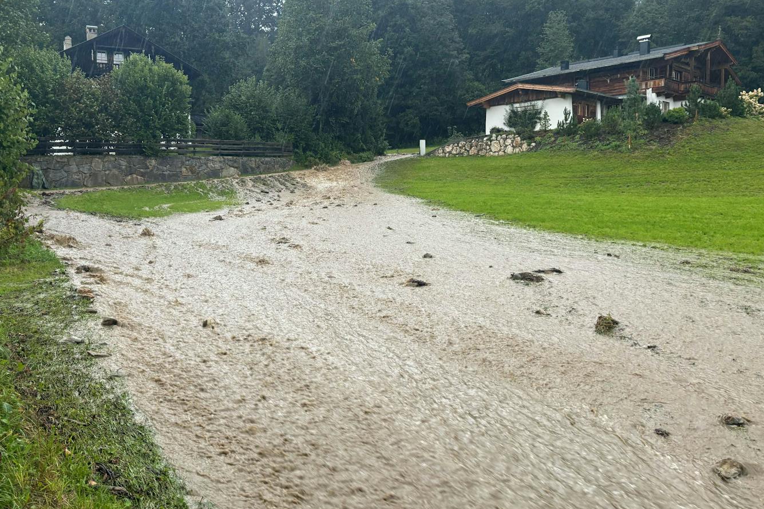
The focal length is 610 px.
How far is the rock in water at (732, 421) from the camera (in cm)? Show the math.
Edges: (720, 418), (748, 423)
Actual size ≈ 25.3 cm
Size in the image = √((748 - 720)² + (423 - 418)²) = 28 px
Depth = focal length · actual size / size in the image = 610 · 25.3 / 28 = 551.2 cm
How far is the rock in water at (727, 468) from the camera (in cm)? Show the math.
Edges: (713, 469), (746, 469)
Actual size ≈ 24.6 cm
Size in the image = 746 - 713 = 33 px
Depth = focal length · actual size / size in the image = 610 · 24.6 / 33 = 454.7 cm
